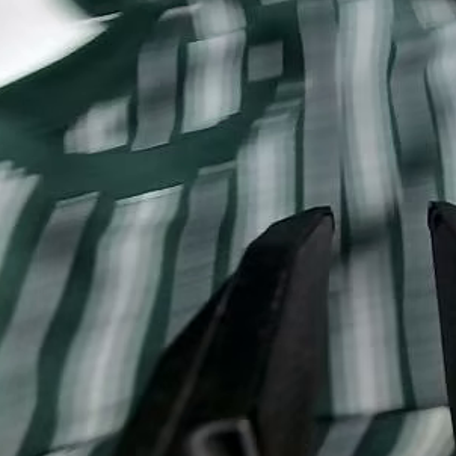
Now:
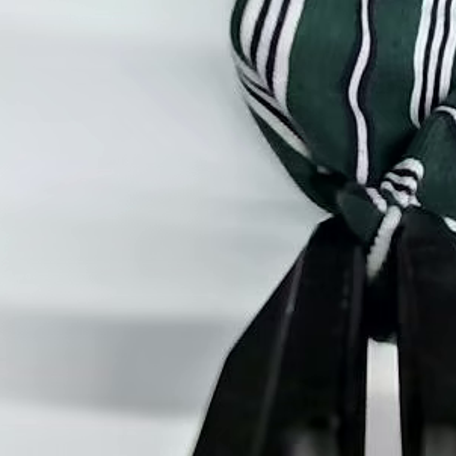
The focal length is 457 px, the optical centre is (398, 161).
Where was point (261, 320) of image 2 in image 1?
on the gripper
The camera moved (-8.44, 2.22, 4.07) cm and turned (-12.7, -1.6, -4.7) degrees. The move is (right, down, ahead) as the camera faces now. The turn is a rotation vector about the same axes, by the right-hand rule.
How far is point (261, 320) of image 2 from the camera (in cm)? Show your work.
Same point in image 1: it moves with the camera, so can't triangulate
Depth by eye ≈ 6.5 cm
